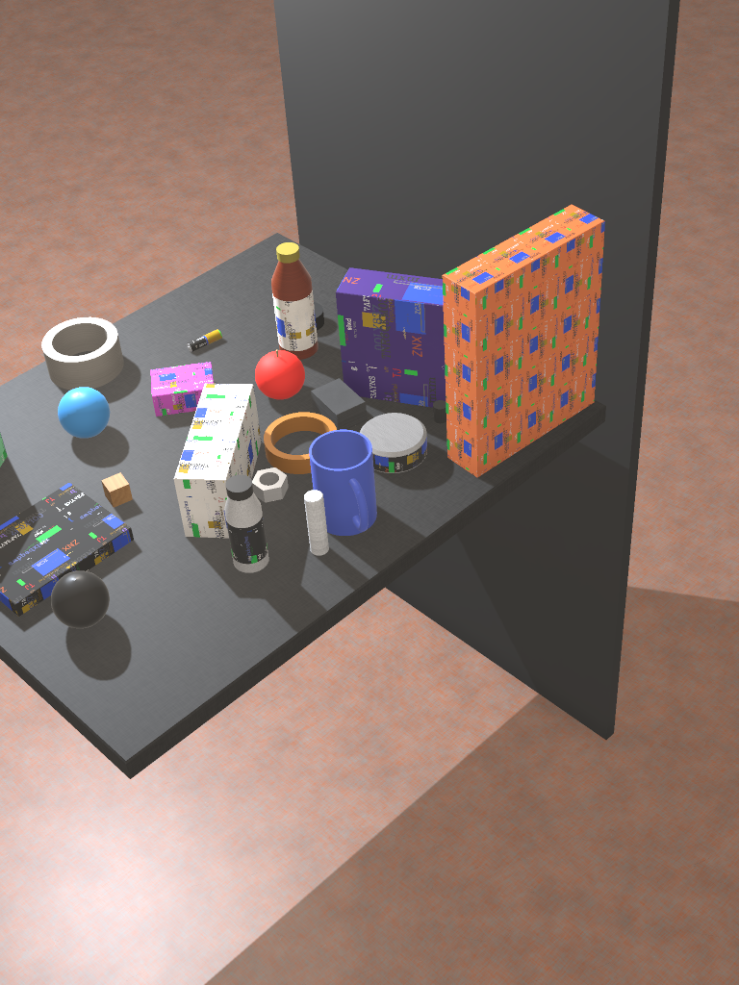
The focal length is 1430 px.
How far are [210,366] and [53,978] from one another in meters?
0.946

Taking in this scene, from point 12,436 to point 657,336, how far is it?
1.741 metres

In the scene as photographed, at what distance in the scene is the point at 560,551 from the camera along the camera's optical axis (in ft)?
7.204

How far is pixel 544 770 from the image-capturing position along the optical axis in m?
2.340

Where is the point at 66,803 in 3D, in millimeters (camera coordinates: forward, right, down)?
(2347, -497, 511)

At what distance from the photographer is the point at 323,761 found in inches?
93.72

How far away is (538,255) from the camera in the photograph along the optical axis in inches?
64.42

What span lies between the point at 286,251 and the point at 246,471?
0.316m

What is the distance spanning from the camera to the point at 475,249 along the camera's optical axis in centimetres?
197.3

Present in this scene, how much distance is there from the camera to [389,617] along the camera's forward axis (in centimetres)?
261.3

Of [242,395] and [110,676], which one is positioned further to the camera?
[242,395]

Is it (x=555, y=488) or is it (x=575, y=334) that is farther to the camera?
(x=555, y=488)

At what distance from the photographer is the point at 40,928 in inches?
85.77

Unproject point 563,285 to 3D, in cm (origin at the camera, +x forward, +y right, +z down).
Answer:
(169.1, 22.9, -24.5)

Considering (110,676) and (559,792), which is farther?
(559,792)

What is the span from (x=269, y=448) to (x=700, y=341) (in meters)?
1.641

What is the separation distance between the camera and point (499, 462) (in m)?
1.787
